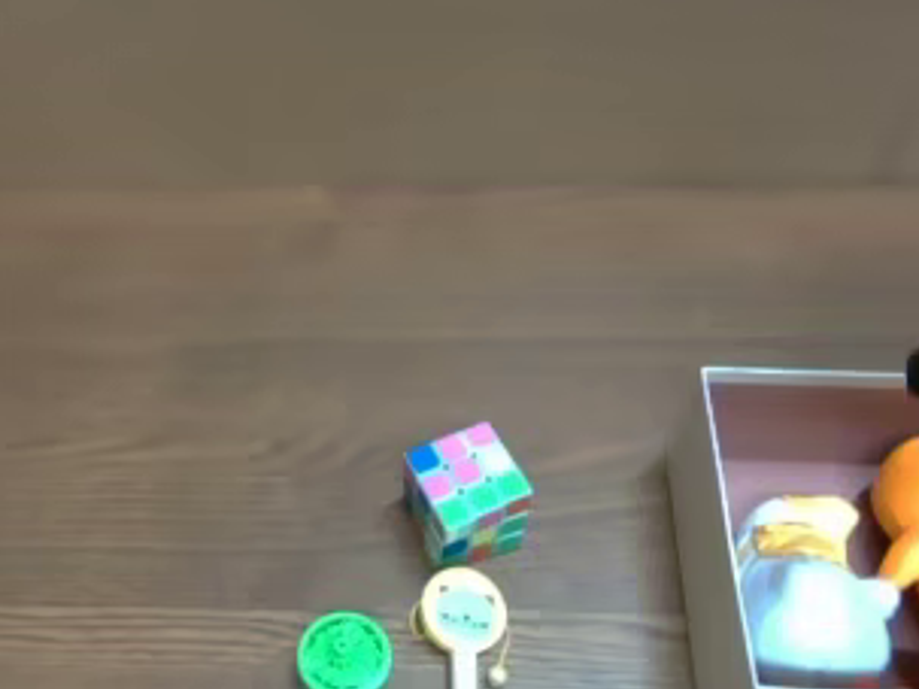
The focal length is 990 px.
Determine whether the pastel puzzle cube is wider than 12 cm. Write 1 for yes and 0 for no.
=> 0
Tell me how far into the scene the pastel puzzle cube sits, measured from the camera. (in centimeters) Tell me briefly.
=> 55.6 cm.
